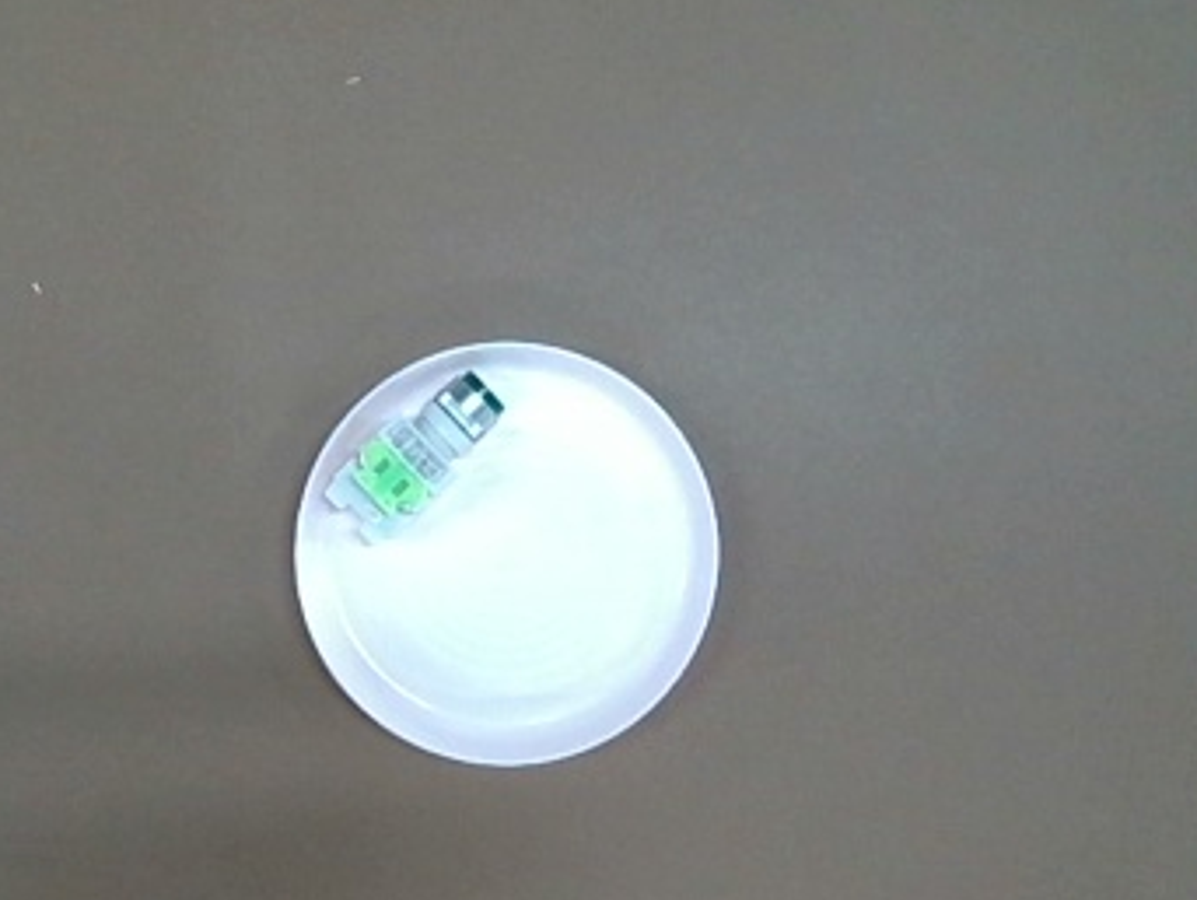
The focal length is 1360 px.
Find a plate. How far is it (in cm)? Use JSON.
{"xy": [533, 618], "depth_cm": 60.7}
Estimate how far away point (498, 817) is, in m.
0.619
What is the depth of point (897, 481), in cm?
60.4
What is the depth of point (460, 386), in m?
0.576
